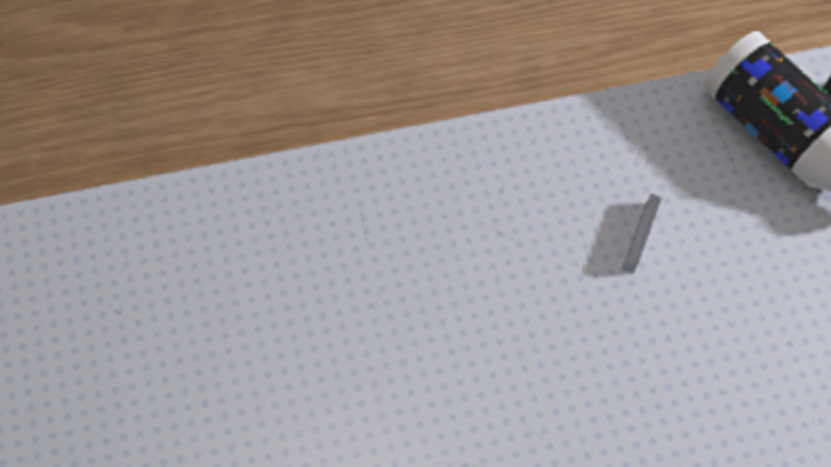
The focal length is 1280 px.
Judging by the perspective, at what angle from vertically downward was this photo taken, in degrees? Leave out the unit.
28
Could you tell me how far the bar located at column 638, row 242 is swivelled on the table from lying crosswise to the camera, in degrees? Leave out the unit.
69
